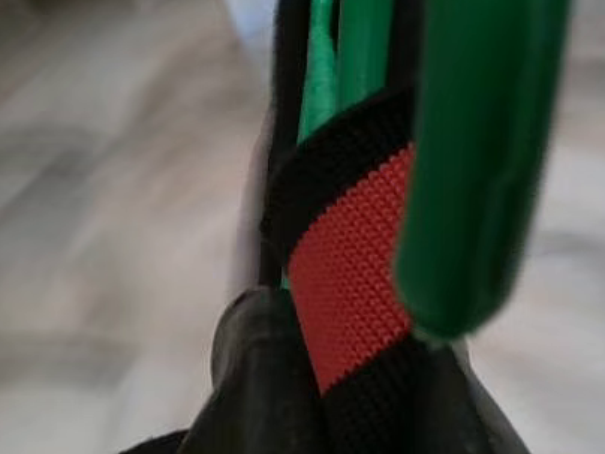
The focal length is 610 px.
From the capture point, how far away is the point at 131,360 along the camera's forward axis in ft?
2.79

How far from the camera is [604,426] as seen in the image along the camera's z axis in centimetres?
74.8

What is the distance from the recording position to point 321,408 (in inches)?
2.44

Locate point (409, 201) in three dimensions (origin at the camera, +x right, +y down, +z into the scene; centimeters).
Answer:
(1.3, -0.3, 7.2)

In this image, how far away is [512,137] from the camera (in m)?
0.06

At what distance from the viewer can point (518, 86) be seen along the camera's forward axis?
59 millimetres

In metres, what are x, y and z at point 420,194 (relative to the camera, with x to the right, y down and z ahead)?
(0.014, -0.004, 0.072)

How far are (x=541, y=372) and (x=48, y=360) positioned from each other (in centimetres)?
69.5

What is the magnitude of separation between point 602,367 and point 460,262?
2.692ft

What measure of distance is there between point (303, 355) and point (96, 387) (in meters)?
0.85

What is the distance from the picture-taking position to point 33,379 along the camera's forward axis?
2.804ft

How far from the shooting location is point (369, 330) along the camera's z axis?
0.07 meters

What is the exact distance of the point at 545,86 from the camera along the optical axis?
0.07m

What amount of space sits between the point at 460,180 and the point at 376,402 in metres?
0.03

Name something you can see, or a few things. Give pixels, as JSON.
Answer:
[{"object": "green hanger", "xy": [479, 116]}]

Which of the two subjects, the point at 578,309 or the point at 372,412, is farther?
the point at 578,309

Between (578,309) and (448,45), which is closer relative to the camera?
(448,45)

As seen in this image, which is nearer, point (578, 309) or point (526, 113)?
point (526, 113)
